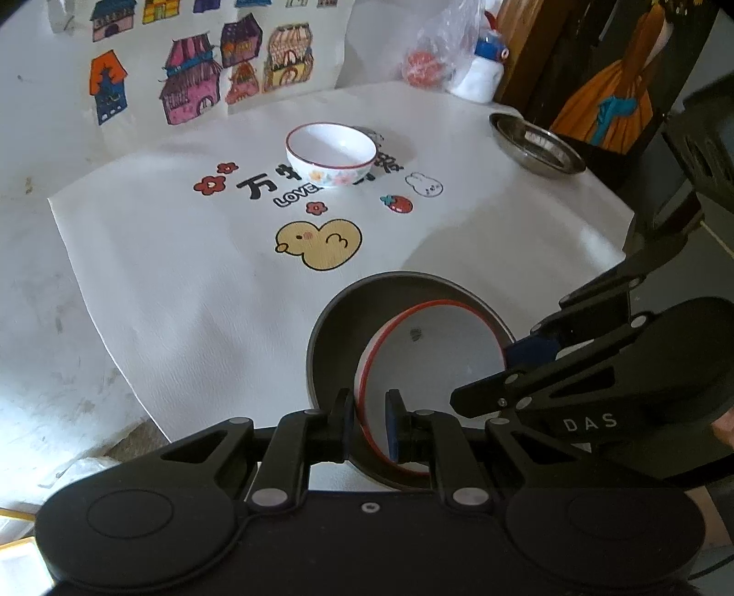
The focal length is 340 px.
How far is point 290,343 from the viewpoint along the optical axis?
8.74 inches

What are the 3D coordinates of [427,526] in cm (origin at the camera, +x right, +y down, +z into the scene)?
(1.0, 3.7, 5.2)

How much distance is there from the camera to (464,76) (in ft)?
1.661

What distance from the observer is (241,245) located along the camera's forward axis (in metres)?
0.256

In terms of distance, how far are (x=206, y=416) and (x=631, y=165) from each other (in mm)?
1784

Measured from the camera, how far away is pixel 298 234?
275 millimetres

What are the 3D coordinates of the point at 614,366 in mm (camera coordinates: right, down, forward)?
(65, 13, 74)

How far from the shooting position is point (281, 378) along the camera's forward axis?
8.18 inches

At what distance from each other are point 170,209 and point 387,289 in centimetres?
21.9

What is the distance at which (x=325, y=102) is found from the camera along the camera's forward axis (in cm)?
42.6

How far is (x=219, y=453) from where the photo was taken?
71 millimetres

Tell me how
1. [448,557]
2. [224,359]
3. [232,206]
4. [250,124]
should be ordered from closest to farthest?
[448,557]
[224,359]
[232,206]
[250,124]

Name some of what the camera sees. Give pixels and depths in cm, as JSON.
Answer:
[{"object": "grey plate", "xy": [330, 335], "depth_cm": 16.0}, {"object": "floral bowl", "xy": [331, 154], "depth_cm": 32.4}, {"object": "red-rimmed bowl", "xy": [431, 362], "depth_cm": 17.3}, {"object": "white cloth", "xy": [184, 284], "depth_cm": 22.6}]

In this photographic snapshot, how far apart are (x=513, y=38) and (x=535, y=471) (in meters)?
0.783

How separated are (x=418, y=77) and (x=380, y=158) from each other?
29.8 centimetres

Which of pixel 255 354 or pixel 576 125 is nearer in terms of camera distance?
pixel 255 354

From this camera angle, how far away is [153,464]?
0.062 metres

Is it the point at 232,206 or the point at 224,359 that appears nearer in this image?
the point at 224,359
